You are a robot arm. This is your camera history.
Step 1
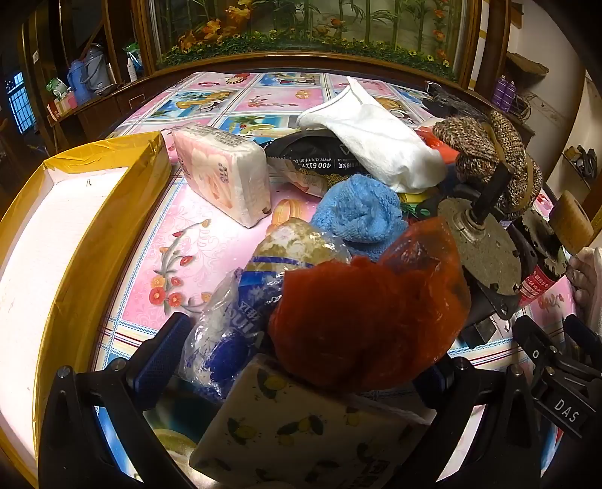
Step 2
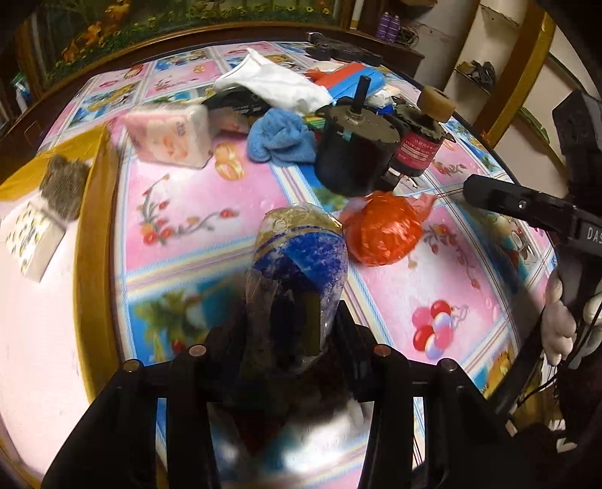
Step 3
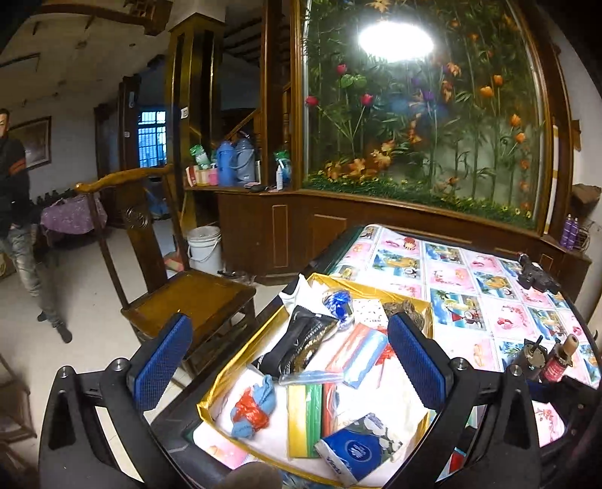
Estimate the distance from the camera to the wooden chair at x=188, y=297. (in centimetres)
~84.0 cm
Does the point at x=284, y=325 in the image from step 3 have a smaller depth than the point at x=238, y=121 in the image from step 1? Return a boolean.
false
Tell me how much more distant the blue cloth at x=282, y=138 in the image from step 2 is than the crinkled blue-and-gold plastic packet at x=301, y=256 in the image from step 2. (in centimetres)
~7.2 cm
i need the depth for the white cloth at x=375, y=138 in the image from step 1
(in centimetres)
~12.9 cm
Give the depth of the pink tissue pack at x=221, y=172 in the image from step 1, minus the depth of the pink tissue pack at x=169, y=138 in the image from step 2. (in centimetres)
-3.0 cm
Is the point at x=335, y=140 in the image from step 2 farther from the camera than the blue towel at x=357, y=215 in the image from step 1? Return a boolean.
true
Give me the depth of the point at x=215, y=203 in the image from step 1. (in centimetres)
~15.2 cm
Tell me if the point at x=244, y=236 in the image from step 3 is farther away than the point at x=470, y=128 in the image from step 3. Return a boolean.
true
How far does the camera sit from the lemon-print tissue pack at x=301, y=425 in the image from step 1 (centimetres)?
~5.6 cm
